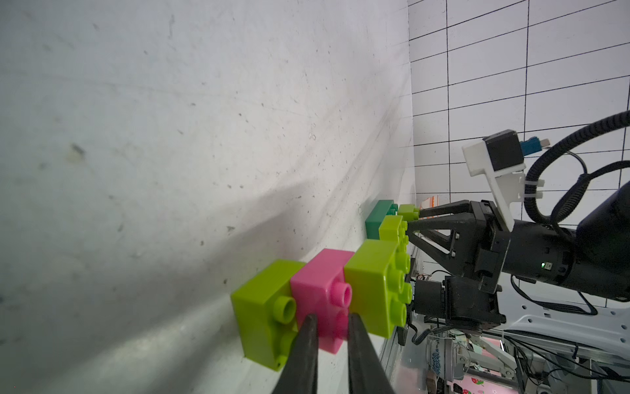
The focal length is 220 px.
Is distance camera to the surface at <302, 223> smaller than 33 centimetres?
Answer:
yep
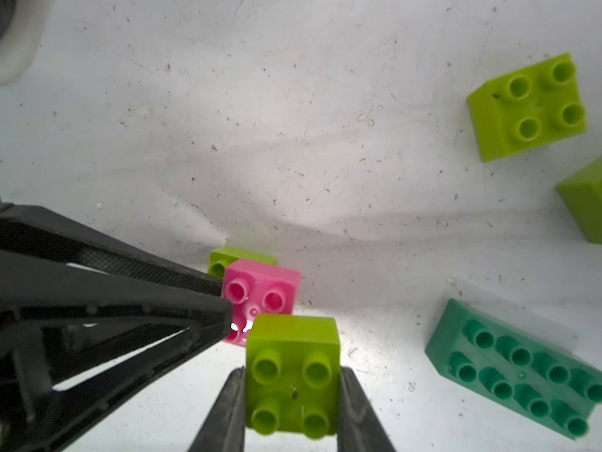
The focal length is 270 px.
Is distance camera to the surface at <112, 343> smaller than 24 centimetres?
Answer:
yep
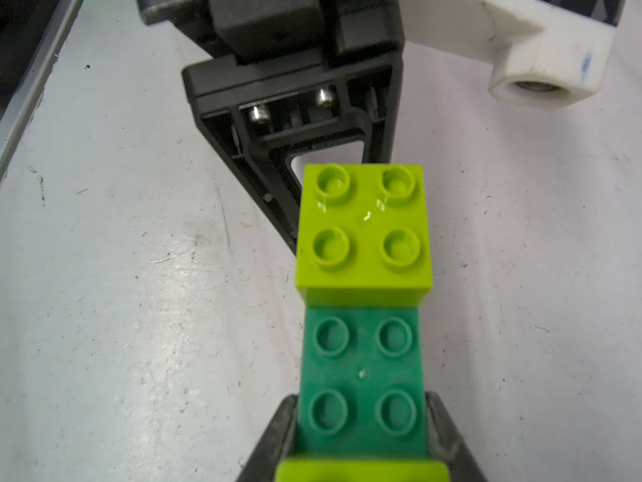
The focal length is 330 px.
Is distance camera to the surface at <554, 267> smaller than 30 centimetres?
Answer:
yep
